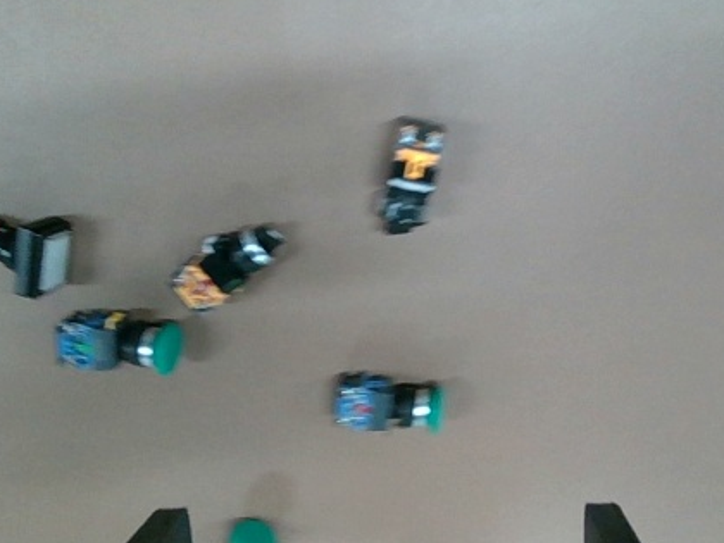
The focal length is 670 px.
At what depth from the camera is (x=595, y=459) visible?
0.531 meters

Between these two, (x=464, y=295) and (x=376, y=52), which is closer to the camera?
(x=376, y=52)

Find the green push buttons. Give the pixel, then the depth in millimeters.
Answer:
[388, 404], 492 millimeters

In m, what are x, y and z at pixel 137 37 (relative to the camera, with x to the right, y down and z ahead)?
(-0.142, -0.149, 0.440)

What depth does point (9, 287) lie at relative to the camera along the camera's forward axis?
0.503 meters

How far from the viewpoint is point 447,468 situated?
1.771 ft

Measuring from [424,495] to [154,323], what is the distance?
255 mm

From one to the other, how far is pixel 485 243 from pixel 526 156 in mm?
69

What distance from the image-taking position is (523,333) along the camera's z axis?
1.625 ft

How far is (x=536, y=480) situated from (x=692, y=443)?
0.131 m

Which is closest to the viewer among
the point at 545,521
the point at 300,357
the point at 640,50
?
the point at 640,50

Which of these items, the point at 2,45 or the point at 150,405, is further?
the point at 150,405

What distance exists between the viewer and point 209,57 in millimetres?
441

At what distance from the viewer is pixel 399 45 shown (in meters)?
0.431

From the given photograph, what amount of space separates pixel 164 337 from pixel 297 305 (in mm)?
94

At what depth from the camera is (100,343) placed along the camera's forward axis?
1.586 ft

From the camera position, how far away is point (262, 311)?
50.0cm

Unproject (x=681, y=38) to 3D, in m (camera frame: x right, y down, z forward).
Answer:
(0.210, -0.154, 0.418)
